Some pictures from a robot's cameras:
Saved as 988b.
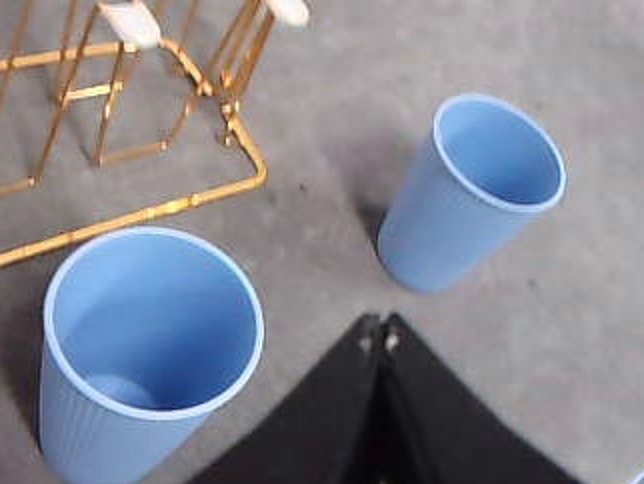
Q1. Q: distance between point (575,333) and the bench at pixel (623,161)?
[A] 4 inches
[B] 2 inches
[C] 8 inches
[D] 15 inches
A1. C

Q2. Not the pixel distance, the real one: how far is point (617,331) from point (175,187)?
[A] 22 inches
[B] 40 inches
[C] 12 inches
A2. C

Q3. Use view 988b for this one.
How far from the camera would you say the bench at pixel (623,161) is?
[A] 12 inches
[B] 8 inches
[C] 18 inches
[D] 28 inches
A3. D

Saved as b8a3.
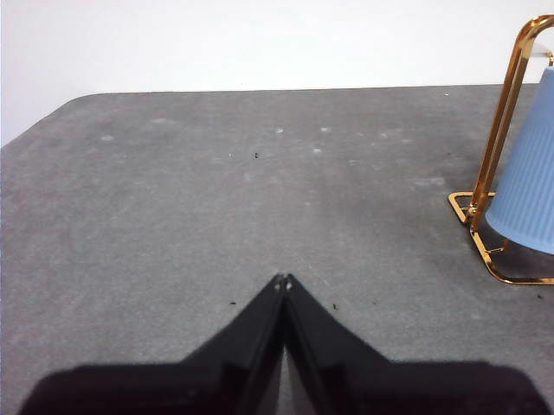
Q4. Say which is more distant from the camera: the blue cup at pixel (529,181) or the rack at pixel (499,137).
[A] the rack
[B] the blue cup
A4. A

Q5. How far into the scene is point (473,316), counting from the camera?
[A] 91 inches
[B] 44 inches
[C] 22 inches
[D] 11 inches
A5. D

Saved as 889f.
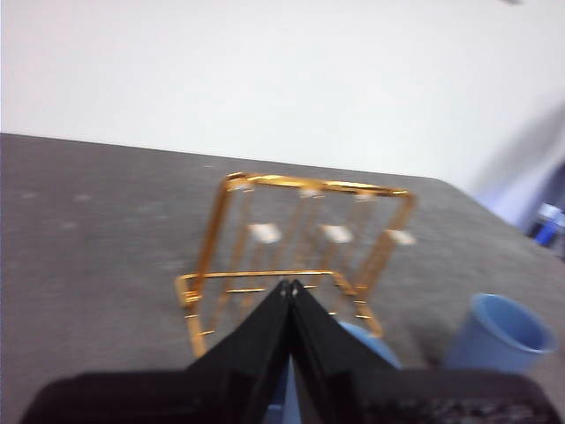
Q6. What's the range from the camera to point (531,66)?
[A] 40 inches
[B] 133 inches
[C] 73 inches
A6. A

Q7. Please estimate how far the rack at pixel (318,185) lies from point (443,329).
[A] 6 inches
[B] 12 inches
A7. B

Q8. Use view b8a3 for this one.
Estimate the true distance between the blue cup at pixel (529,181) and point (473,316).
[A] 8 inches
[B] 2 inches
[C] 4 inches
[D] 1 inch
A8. C

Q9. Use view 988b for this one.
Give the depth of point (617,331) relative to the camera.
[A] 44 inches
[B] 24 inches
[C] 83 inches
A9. B

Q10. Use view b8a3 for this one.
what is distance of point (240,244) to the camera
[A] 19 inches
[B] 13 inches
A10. B

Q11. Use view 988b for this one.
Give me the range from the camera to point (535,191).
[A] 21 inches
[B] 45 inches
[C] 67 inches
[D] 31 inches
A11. A

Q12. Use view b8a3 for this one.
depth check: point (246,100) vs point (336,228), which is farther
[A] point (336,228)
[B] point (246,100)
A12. B

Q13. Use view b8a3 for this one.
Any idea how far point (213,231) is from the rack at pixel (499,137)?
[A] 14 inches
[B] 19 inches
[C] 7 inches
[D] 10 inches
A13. D

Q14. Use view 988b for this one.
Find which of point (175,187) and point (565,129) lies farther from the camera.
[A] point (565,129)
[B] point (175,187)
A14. A

